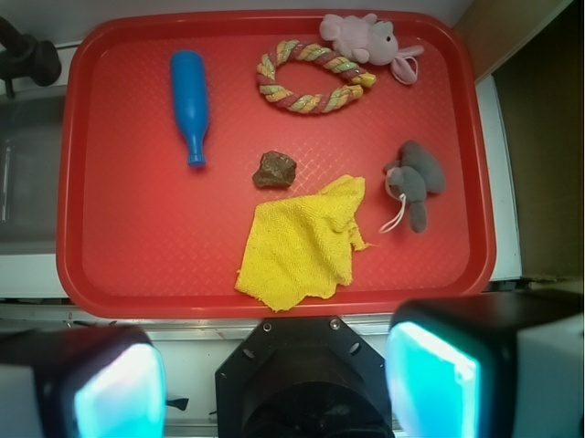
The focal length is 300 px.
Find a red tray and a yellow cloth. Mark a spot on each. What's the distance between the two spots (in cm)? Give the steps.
Red tray: pixel (128, 265), depth: about 28.8 cm
Yellow cloth: pixel (305, 242), depth: about 27.7 cm
Offset across the image: about 17.2 cm
Depth offset = 28.8 - 27.7 = 1.1 cm
Total distance = sqrt(offset across the image^2 + depth offset^2) = sqrt(17.2^2 + 1.1^2) = 17.2 cm
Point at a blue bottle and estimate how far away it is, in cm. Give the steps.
Location: (190, 106)
Edges: (186, 51), (195, 167)
Apparent size = sqrt((195 - 186)^2 + (167 - 51)^2) = 116 px
Physical size: about 11.3 cm
Depth = focal length * physical size / apparent size = 300 * 11.3 / 116 = 29.2 cm
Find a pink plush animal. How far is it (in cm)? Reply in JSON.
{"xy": [366, 41], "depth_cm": 29.7}
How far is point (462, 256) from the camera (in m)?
0.30
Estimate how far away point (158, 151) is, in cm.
29.8
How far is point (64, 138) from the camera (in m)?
0.28
